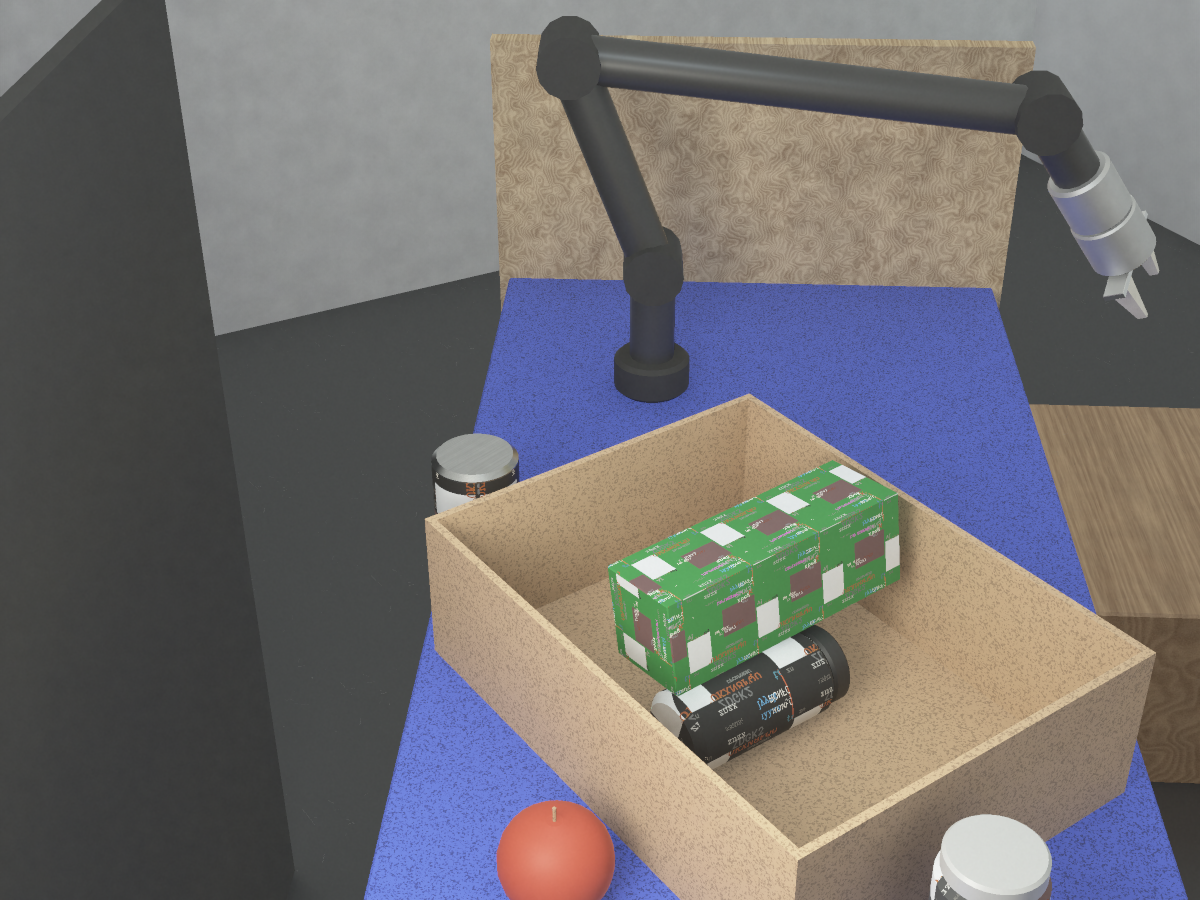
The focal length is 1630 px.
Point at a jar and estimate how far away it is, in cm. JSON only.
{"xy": [757, 697], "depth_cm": 109.2}
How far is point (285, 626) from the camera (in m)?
2.75
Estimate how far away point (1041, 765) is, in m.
1.00
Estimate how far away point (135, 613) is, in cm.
159.1
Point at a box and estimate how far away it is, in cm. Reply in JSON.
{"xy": [754, 575], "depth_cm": 108.3}
